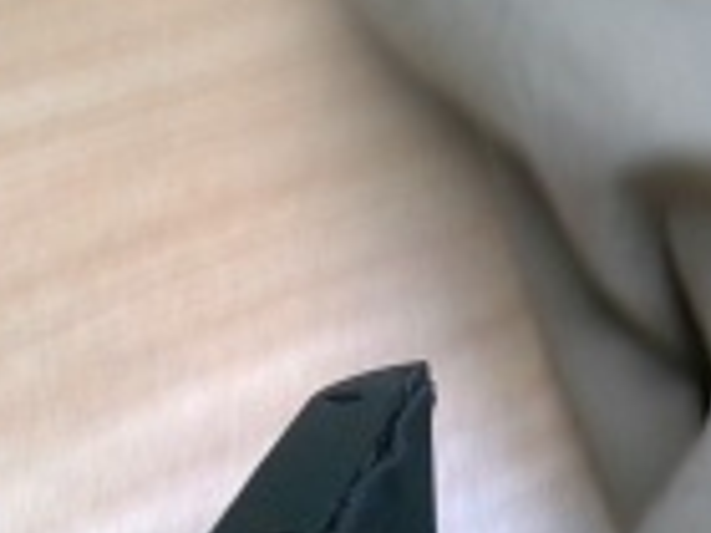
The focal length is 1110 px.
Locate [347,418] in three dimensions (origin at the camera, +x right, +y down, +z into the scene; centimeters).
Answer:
(0.0, 1.2, 8.8)

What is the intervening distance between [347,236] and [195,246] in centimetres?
2.1

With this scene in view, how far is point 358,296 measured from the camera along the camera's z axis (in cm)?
15.8

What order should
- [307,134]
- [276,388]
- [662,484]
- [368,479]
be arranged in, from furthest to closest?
[307,134] → [276,388] → [662,484] → [368,479]

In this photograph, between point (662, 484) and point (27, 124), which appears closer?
point (662, 484)

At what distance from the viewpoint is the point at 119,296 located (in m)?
0.162

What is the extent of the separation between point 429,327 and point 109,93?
67 mm

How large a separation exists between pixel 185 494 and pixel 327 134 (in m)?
0.063

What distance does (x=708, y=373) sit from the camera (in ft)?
0.462

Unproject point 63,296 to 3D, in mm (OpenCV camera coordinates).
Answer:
(-38, 5, 162)

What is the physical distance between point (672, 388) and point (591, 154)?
0.038 metres

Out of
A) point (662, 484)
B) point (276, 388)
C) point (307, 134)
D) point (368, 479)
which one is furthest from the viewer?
point (307, 134)

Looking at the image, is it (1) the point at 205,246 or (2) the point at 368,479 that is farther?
(1) the point at 205,246

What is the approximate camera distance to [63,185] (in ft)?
0.575

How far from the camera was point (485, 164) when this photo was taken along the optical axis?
172mm

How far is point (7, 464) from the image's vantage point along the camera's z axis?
147 millimetres

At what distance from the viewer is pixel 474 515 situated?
0.136m

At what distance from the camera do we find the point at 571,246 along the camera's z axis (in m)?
0.158

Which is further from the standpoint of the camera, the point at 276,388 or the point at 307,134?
the point at 307,134

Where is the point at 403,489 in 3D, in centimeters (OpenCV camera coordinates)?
(0.4, 1.8, 8.6)

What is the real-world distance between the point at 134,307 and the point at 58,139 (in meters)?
0.035

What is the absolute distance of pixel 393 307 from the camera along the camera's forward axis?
0.514 feet
